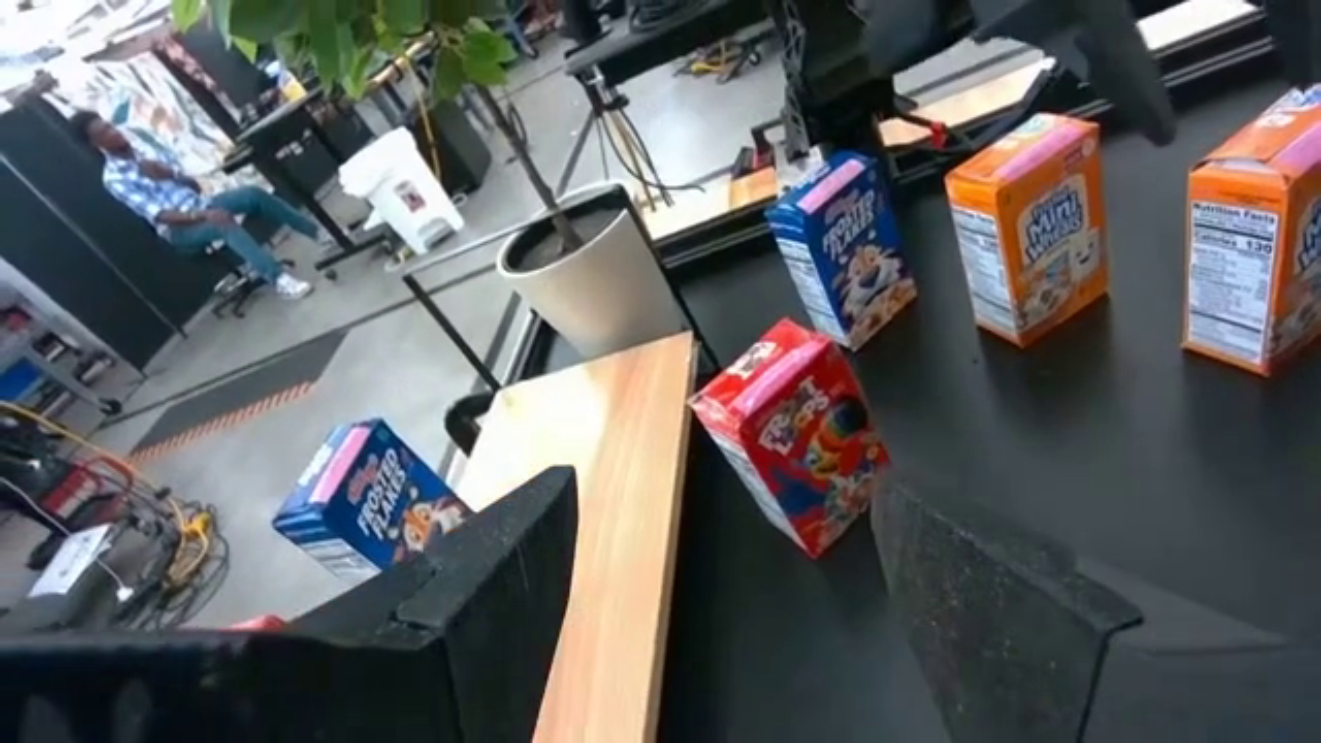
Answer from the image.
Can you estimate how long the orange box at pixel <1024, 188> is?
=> 13.3 cm
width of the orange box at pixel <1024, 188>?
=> 8.6 cm
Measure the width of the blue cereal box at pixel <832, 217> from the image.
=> 8.0 cm
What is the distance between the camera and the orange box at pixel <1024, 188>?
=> 36.9 cm
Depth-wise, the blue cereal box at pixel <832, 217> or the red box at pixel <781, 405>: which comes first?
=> the red box
